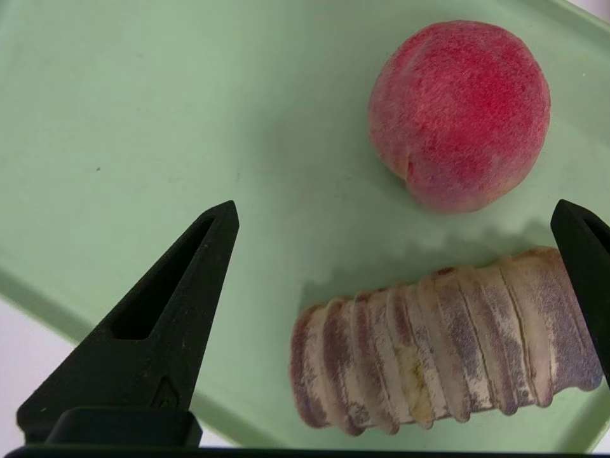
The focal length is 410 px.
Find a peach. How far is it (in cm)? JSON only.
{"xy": [460, 93], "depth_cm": 13.2}
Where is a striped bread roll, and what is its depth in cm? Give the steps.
Position in the image: (454, 345)
Opposite edges: (423, 277), (455, 419)
Apparent span = sqrt((455 - 423)^2 + (419 - 277)^2) = 146 px
Actual span: about 6.2 cm
Distance from the camera = focal length * actual span / apparent span = 410 * 6.2 / 146 = 17.4 cm
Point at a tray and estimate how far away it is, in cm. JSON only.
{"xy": [143, 110], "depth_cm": 21.7}
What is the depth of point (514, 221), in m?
0.203
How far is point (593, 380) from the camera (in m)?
0.174
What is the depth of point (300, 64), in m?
0.207
